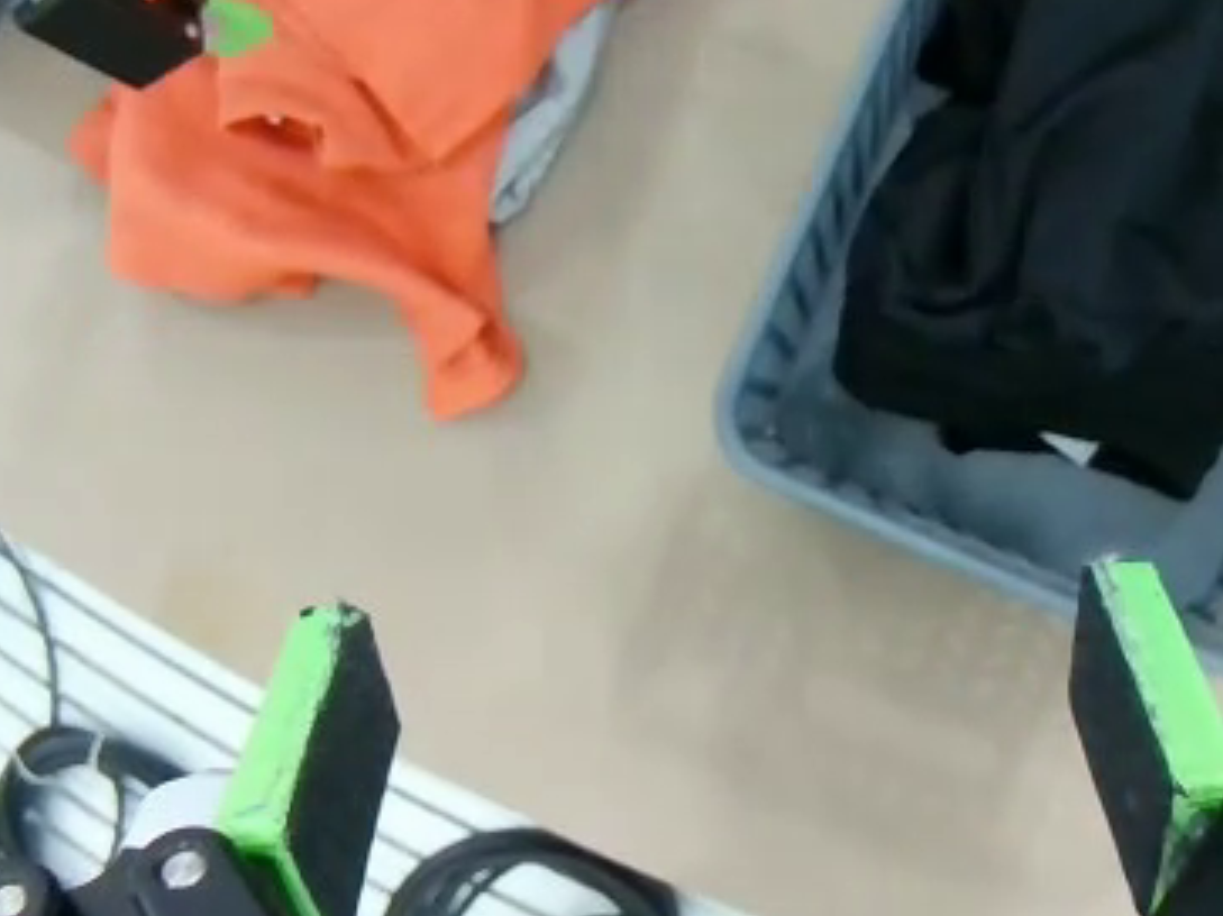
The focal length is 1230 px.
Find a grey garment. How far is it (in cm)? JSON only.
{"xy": [550, 106], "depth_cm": 49.2}
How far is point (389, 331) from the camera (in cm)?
51.3
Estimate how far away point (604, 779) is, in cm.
48.9
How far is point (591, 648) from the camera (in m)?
0.495
